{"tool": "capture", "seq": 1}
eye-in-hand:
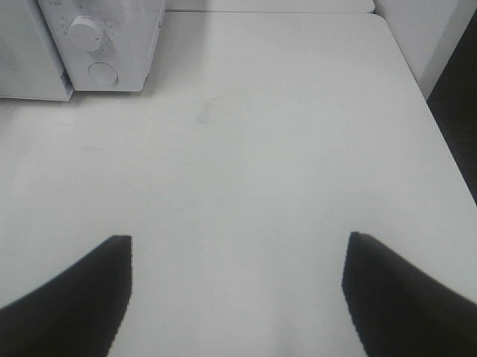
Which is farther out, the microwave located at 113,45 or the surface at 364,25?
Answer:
surface at 364,25
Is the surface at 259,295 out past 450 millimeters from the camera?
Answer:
no
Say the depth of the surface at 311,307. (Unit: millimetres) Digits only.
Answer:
340
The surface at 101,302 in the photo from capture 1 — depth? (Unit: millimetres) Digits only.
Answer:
95
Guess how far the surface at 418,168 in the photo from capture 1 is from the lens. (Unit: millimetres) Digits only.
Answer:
449
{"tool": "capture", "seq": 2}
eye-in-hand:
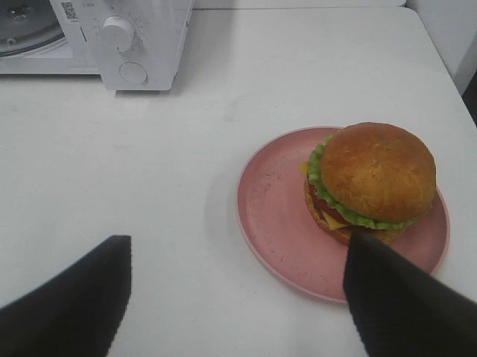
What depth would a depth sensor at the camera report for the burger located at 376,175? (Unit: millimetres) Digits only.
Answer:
310
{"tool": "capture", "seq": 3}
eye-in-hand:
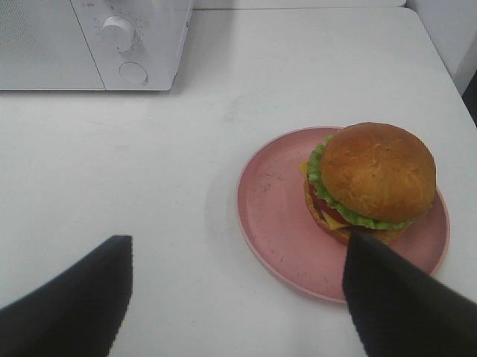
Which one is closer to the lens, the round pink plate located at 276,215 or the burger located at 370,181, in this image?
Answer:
burger
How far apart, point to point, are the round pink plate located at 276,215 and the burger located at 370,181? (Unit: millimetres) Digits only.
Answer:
114
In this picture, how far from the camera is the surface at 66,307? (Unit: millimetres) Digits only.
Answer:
76
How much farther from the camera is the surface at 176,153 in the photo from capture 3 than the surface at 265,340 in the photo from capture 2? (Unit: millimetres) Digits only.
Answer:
139
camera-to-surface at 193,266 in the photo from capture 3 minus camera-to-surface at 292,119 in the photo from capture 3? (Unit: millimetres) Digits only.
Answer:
-125
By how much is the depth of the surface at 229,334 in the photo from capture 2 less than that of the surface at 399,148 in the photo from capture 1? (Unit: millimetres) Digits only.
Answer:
143
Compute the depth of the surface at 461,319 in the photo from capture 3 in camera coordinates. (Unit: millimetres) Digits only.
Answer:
71
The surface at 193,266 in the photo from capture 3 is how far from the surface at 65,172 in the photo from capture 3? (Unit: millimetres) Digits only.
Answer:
205
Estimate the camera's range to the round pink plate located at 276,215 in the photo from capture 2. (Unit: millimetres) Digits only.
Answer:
392
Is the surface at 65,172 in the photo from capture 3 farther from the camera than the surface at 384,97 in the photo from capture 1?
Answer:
no
